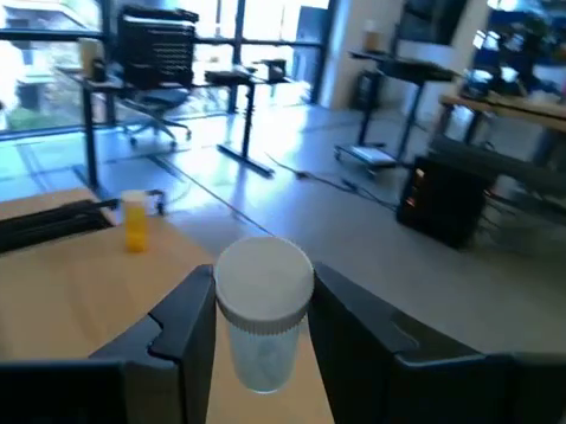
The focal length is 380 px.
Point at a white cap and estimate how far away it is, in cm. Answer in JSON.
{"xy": [263, 272], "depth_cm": 9.6}
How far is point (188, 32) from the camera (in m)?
2.188
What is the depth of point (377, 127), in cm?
432.8
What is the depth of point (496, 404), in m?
0.040
